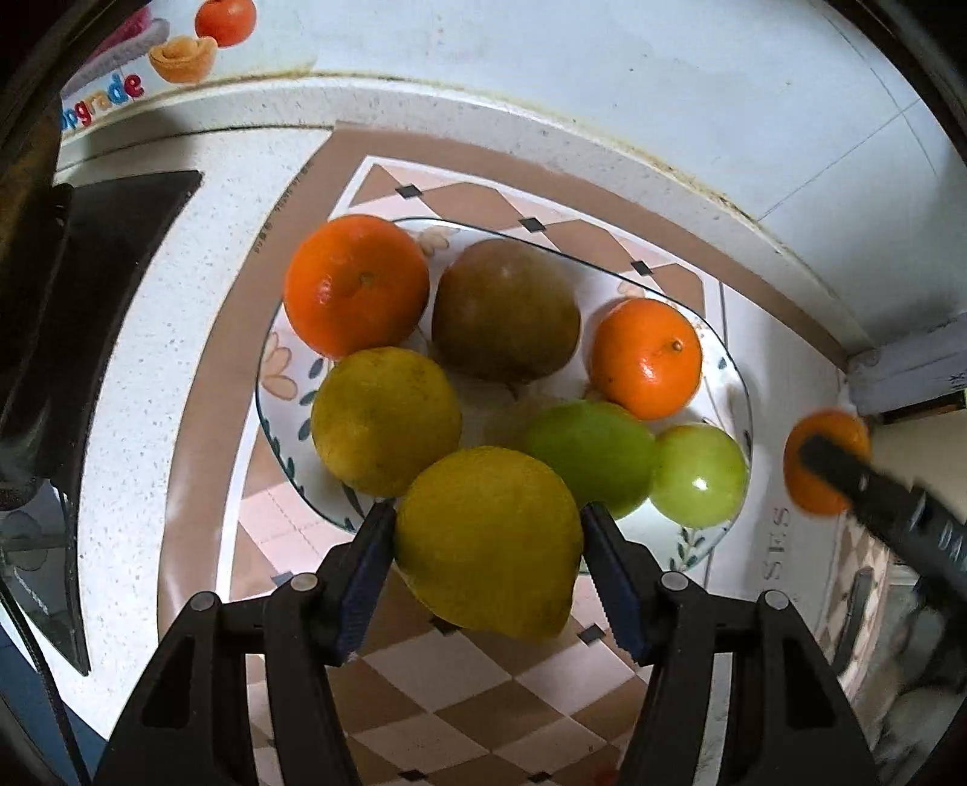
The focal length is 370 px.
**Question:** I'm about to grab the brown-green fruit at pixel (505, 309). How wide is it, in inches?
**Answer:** 2.4 in.

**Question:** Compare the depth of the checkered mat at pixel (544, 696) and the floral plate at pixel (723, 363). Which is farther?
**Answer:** The floral plate.

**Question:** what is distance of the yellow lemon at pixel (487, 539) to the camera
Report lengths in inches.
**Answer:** 3.7 in.

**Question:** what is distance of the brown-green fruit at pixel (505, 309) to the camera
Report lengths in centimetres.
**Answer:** 13.1 cm.

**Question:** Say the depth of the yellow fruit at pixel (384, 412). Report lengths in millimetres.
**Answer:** 120 mm.

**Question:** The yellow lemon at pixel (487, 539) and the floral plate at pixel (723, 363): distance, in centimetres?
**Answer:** 19.6 cm.

